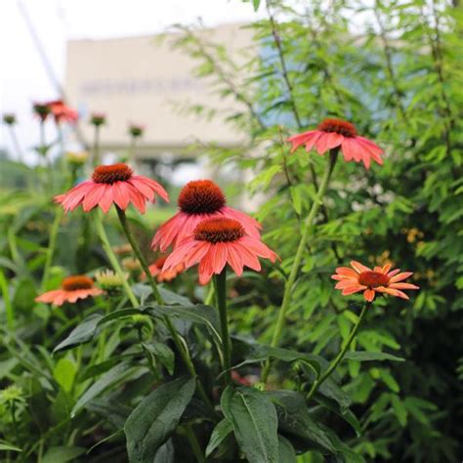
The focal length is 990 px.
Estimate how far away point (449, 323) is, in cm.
115.5
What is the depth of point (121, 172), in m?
0.792
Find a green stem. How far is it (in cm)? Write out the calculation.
Position in the image: (299, 258)
Opposite edges: (262, 379), (334, 148)
Apparent span = √((334 - 262)² + (379 - 148)²) = 242 px
Physical span ≈ 20.5 cm
Distance = focal length × physical span / apparent span = 990 × 20.5 / 242 = 83.9 cm
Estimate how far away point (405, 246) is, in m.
1.142
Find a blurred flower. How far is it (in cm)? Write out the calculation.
Position in the image: (112, 190)
Opposite edges: (55, 197), (160, 186)
Apparent span = √((160 - 55)² + (197 - 186)²) = 106 px
Physical span ≈ 8.4 cm
Distance = focal length × physical span / apparent span = 990 × 8.4 / 106 = 78.5 cm
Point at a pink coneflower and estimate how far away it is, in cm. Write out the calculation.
Position in the image: (219, 249)
Opposite edges: (169, 255), (273, 251)
Apparent span = √((273 - 169)² + (255 - 251)²) = 104 px
Physical span ≈ 7.6 cm
Distance = focal length × physical span / apparent span = 990 × 7.6 / 104 = 72.3 cm
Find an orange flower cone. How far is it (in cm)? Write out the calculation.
Position in the image: (340, 141)
Opposite edges: (289, 137), (382, 151)
Apparent span = √((382 - 289)² + (151 - 137)²) = 94 px
Physical span ≈ 7.9 cm
Distance = focal length × physical span / apparent span = 990 × 7.9 / 94 = 83.2 cm
